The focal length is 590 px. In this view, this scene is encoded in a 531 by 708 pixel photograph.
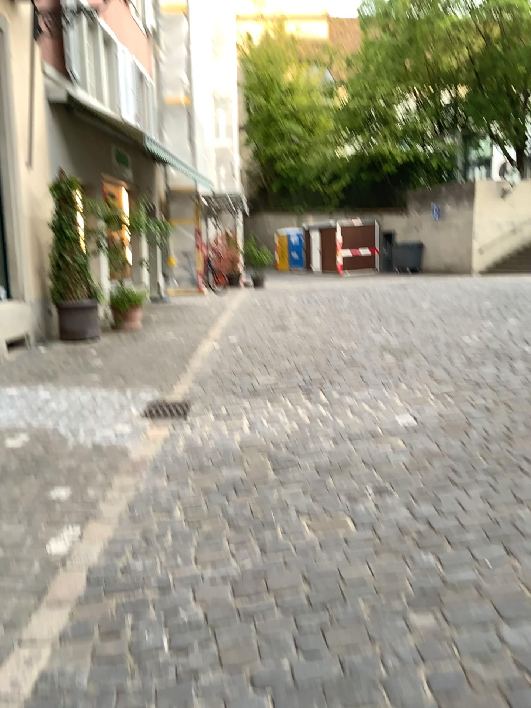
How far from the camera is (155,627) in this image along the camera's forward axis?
2236mm

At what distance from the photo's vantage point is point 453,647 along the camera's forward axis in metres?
2.02

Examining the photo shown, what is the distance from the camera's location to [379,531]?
9.14ft

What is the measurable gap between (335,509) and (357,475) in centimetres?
42

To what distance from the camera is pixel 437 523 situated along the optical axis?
2812 mm

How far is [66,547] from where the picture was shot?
280 cm

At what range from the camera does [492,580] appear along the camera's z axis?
2.35m

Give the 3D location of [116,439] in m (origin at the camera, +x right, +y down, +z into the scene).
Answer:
(-1.07, 0.62, 4.18)

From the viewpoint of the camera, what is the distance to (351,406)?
4.73m

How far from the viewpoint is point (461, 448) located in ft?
12.1

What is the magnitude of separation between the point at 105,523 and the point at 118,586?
596 mm

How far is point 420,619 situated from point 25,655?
1.44 metres

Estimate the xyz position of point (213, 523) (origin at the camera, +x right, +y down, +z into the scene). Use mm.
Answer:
(-272, 867, 2992)

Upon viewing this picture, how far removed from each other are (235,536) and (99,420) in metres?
2.06

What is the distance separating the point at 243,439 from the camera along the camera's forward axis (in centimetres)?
416

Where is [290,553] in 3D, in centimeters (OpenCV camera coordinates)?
(11, 91, 266)

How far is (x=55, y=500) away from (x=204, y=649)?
153 cm
